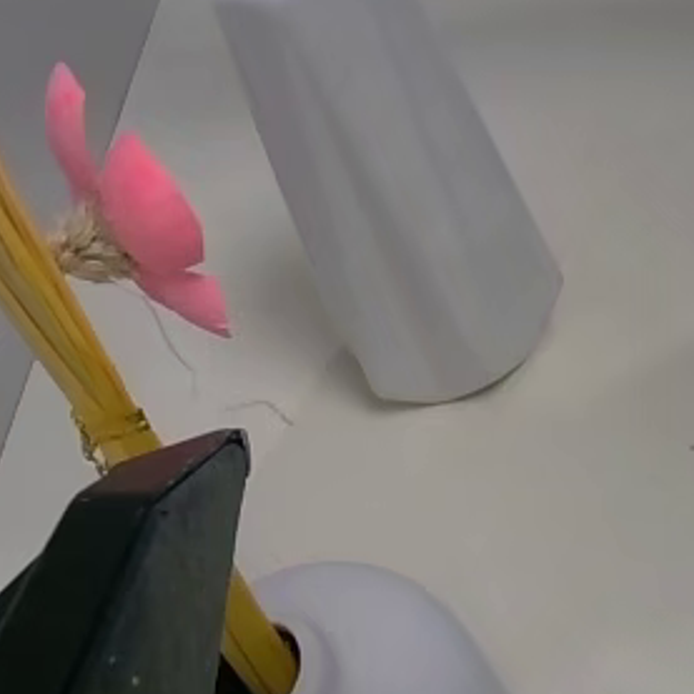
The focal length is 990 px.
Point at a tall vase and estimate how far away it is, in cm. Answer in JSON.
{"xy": [437, 279], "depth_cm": 29.0}
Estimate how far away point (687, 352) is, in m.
0.30
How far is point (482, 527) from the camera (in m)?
0.29
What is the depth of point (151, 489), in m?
0.08
